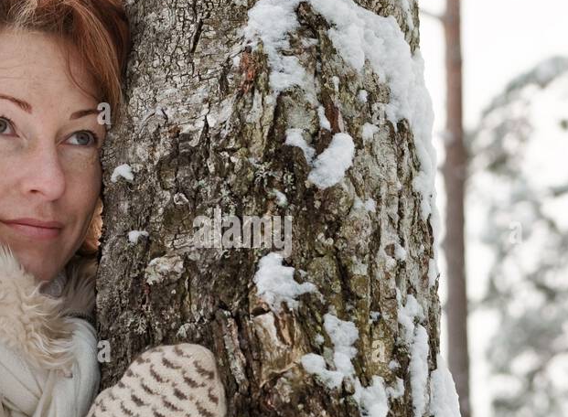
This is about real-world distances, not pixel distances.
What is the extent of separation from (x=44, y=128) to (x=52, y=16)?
0.24m

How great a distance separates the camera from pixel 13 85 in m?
2.01

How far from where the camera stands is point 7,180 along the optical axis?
1994 millimetres

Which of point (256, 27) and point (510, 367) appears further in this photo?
point (510, 367)

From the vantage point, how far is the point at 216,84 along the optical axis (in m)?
1.87

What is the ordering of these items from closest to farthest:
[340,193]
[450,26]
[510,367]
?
[340,193], [450,26], [510,367]

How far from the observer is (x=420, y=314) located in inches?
75.5

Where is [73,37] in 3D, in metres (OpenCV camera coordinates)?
(-0.43, -0.35, 2.01)

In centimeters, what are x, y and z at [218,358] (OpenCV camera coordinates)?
(-12, 27, 175)

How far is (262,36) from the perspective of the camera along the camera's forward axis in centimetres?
185

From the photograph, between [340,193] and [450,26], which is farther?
[450,26]

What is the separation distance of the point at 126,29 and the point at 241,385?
810 mm

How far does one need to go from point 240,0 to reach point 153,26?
0.21 metres

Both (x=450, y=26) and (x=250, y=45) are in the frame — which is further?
(x=450, y=26)

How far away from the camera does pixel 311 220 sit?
71.2 inches

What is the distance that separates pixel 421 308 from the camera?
75.7 inches

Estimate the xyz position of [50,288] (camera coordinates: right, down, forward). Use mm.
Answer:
(-521, 178, 2150)

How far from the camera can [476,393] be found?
8.83m

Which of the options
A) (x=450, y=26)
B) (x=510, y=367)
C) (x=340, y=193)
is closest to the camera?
(x=340, y=193)

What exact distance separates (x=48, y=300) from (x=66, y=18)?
1.91 feet

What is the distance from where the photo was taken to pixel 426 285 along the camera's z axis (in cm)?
196

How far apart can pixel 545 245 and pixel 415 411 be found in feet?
22.9

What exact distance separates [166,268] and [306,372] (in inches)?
13.3
